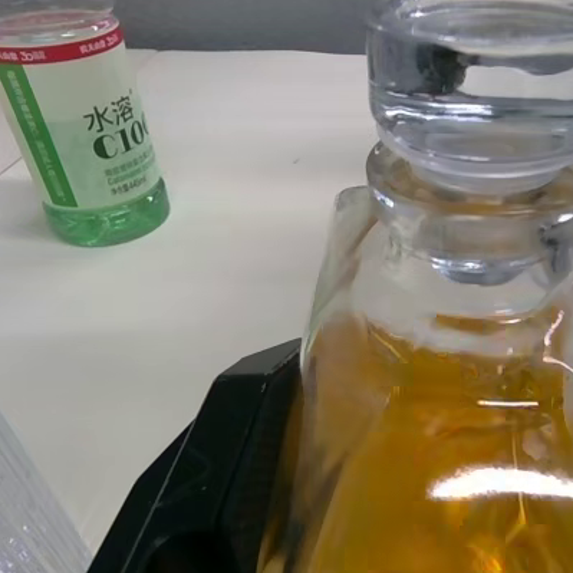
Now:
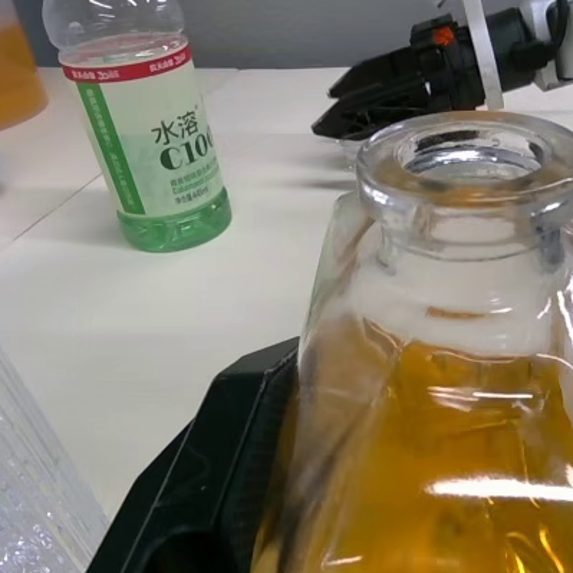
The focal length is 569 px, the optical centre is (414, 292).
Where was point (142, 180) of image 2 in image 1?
[74, 170]
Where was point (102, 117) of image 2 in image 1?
[25, 101]
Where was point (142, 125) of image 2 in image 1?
[73, 111]
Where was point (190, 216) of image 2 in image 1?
[125, 208]
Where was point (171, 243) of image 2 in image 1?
[105, 237]
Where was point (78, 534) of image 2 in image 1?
[55, 548]
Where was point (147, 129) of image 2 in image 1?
[78, 116]
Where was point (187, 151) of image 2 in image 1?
[122, 139]
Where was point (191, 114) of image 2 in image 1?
[126, 99]
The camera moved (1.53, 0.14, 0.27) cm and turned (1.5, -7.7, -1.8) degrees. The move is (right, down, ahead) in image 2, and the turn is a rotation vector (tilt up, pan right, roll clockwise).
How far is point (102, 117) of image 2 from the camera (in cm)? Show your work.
Match in image 1: (25, 101)
Lens distortion: too large to triangulate
Depth by eye ≈ 28.6 cm
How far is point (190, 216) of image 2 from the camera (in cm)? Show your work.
Match in image 1: (125, 208)
Lens distortion: small
With the camera's turn undone = (125, 208) rotated by (-1.5, 7.7, 1.8) degrees = (219, 220)
Shift in x = 219 − 190 = 29 px
Pixels from centre = 219 − 414 = -195 px
Depth = (focal length × move right − pixels from centre × move ahead) / shift = (569 × 1.53 − (-195) × 0.27) / 29 = (870.57 − (-52.65)) / 29 = 923.22 / 29 = 31.8 cm
